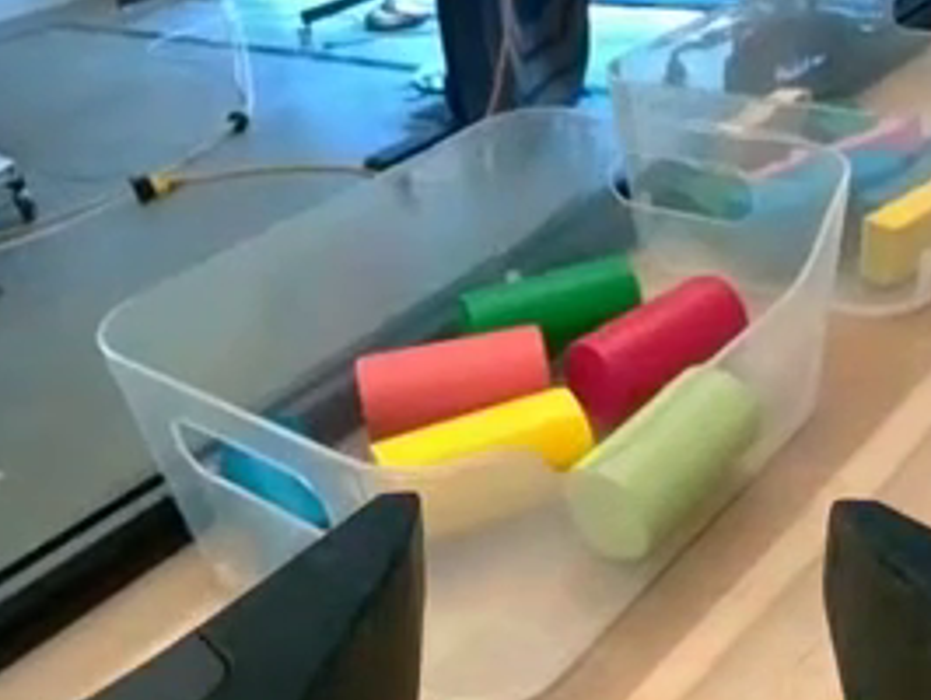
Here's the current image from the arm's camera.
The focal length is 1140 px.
[request] Suppose the robot wants the green cylinder near (652, 470) dead centre in its view. Should it rotate the camera left or right? Format: JSON
[reply] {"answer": "right"}
[request] To nest the green cylinder near (652, 470) onto the orange cylinder near (428, 383), which horizontal direction must the green cylinder near (652, 470) move as the camera sees it: left or right? Format: JSON
[reply] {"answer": "left"}
